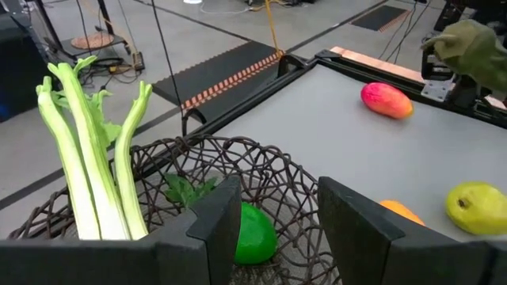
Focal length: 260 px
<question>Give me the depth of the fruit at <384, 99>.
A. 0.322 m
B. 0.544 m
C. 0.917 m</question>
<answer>B.</answer>
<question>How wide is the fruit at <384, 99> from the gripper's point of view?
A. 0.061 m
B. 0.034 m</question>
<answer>A.</answer>
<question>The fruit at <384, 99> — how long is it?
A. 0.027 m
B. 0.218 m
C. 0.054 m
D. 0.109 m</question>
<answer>D.</answer>
